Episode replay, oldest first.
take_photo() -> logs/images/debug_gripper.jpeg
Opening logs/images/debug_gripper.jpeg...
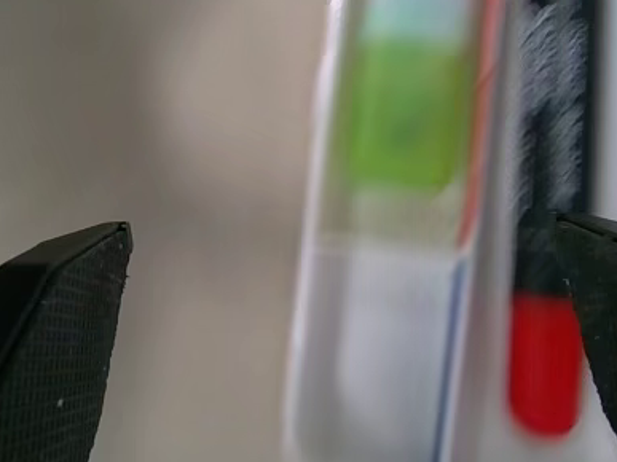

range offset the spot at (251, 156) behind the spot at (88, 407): 0.095 m
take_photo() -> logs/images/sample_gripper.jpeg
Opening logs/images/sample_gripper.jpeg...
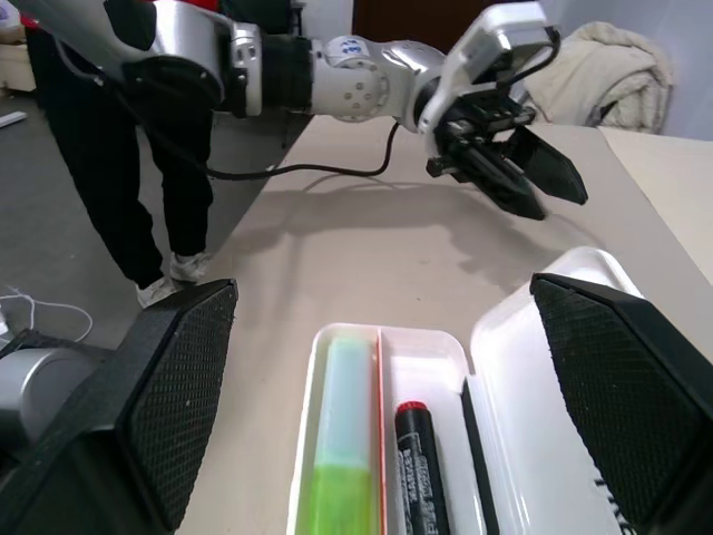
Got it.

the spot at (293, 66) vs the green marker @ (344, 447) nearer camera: the green marker @ (344, 447)
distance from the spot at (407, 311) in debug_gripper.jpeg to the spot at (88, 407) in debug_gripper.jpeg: 0.107 m
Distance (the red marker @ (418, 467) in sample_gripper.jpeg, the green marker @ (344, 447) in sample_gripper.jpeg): 0.037 m
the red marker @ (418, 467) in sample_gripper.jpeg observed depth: 0.210 m
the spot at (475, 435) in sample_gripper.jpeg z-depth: 0.236 m
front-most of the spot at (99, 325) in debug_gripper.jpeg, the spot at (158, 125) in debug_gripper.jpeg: the spot at (99, 325) in debug_gripper.jpeg
